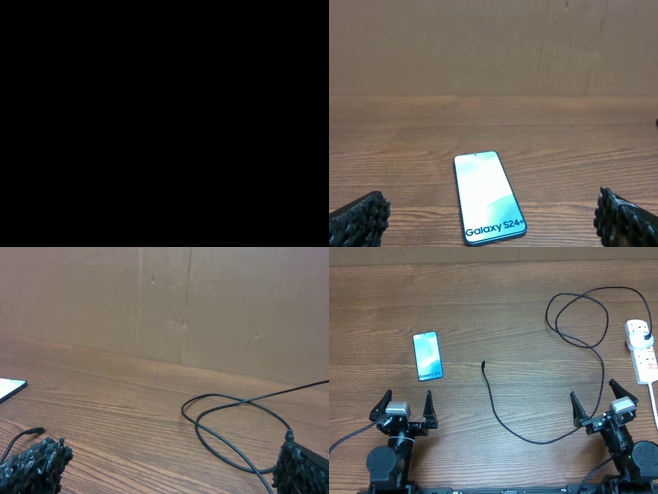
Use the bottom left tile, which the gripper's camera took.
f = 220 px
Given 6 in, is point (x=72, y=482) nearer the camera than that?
Nope.
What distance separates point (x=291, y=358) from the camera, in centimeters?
55.5 cm.
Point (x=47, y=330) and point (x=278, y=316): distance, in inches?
29.0 in.
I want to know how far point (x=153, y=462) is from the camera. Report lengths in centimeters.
32.8 cm.
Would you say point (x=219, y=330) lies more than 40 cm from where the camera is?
Yep.
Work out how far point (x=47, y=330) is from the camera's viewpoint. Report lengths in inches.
31.2 in.
